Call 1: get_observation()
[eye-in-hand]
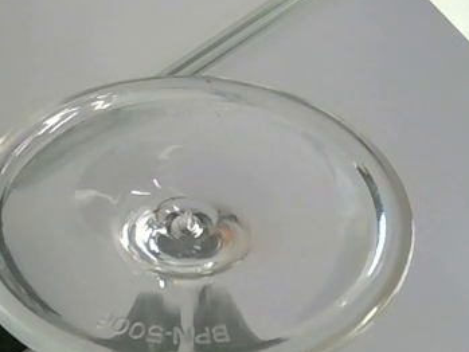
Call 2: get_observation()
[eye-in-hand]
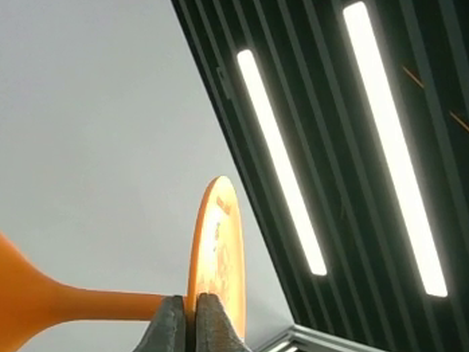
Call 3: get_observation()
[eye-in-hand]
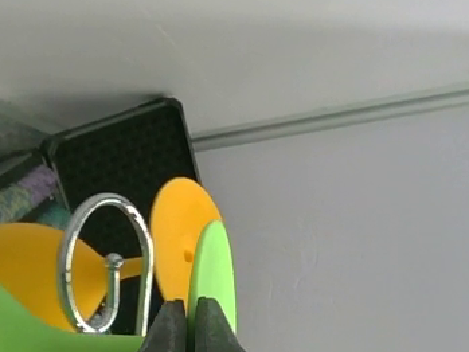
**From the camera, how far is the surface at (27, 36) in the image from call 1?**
Around 76.5 cm

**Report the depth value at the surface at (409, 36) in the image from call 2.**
Around 203.7 cm

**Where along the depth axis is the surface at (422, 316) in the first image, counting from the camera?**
Around 79.1 cm

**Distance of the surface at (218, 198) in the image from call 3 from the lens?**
Around 102.9 cm

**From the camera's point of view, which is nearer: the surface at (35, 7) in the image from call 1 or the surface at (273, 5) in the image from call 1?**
The surface at (35, 7) in the image from call 1

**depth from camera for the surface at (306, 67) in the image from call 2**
Around 250.6 cm

